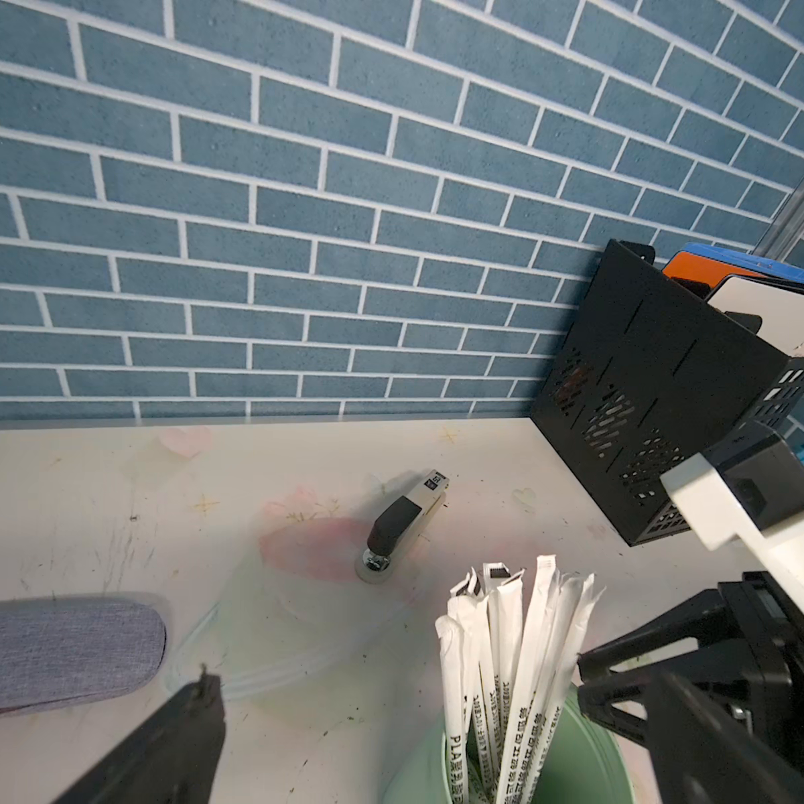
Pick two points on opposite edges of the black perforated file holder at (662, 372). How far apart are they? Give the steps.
True span ≈ 26.5 cm
Opposite edges: (591, 496), (713, 308)
Span in the image = √((713 - 591)² + (496 - 308)²) = 224 px
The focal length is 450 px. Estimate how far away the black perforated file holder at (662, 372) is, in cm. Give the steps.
Depth = focal length × true span / span in the image = 450 × 26.5 / 224 = 53.2 cm
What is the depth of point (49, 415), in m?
0.49
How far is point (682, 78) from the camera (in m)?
0.49
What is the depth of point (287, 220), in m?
0.45
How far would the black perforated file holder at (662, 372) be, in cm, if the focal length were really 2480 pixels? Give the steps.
Depth = focal length × true span / span in the image = 2480 × 26.5 / 224 = 293.4 cm
